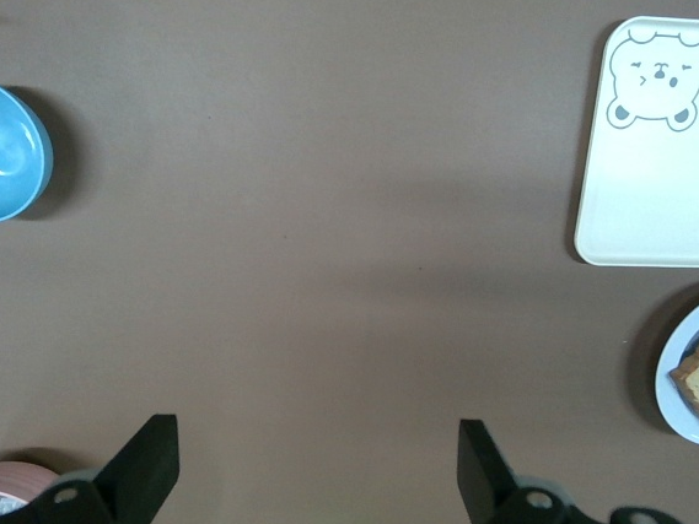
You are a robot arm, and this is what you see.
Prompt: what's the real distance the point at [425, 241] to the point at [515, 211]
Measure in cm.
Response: 10.7 centimeters

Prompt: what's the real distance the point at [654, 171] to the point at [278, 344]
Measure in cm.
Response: 47.5 centimeters

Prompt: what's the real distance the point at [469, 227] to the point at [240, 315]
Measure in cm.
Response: 28.1 centimeters

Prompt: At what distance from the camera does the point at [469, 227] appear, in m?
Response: 0.541 meters

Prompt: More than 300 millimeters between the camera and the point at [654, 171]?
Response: yes

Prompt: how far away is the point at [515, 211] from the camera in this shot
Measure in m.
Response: 0.540 meters

